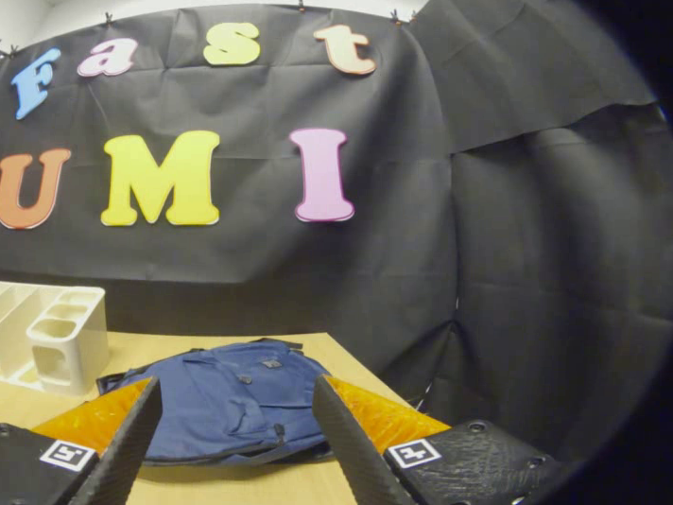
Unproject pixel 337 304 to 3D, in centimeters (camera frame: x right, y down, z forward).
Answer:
(0.9, 17.0, 91.9)

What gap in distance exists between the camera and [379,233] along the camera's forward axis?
0.92 m

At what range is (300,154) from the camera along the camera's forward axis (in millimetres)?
849

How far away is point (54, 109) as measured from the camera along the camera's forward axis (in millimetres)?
623

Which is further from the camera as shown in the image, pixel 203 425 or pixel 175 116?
pixel 175 116

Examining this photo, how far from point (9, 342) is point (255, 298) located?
641 millimetres

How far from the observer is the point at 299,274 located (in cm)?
86.3

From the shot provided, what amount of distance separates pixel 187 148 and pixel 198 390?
73.7 centimetres

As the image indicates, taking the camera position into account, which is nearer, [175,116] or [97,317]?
[97,317]

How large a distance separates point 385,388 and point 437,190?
0.64 m

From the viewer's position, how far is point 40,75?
57.9 centimetres

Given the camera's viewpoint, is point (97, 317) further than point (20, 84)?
No

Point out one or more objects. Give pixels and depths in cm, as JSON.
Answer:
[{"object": "blue fabric schoolbag", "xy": [226, 399], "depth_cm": 31.9}]

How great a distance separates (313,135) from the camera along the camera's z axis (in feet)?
2.79

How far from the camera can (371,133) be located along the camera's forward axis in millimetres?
902

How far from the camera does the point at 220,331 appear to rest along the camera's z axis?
81.2cm

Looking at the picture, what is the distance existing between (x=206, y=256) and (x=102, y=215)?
1.134ft

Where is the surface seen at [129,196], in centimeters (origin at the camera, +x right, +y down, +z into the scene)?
(-56.4, -19.5, 71.7)
